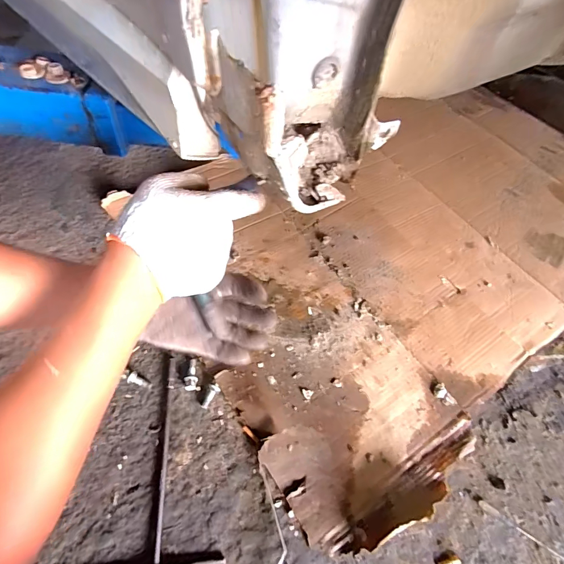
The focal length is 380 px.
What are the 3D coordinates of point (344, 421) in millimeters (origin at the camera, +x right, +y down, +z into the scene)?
(98, 219, 606)

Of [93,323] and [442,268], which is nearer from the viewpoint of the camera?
[93,323]

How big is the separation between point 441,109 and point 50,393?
1.16 metres

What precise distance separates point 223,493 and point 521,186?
3.011 ft

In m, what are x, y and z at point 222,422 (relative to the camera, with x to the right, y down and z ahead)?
(-0.094, 0.222, 0.610)

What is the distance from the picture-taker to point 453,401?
25.08 inches

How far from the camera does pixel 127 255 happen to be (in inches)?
12.11

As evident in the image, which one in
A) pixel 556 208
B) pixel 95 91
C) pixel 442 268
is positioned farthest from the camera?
pixel 556 208

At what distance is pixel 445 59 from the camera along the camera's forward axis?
0.38m

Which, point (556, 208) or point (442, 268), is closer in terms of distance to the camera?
point (442, 268)

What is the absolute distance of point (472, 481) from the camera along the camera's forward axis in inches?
23.14

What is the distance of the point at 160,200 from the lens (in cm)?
32.3

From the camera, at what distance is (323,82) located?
12.81 inches

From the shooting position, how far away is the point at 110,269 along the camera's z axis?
12.00 inches

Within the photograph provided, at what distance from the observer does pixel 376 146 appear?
1.199 ft

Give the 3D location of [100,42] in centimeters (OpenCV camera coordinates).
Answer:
(-16.1, -21.3, 34.1)

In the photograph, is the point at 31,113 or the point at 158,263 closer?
the point at 158,263

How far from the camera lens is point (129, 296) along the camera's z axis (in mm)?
309

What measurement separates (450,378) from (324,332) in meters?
0.23

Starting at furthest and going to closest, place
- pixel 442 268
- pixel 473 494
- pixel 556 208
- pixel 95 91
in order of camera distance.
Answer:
pixel 556 208, pixel 442 268, pixel 473 494, pixel 95 91

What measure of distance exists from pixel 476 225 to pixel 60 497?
2.810 feet

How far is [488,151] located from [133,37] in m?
0.94

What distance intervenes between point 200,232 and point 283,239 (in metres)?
0.46
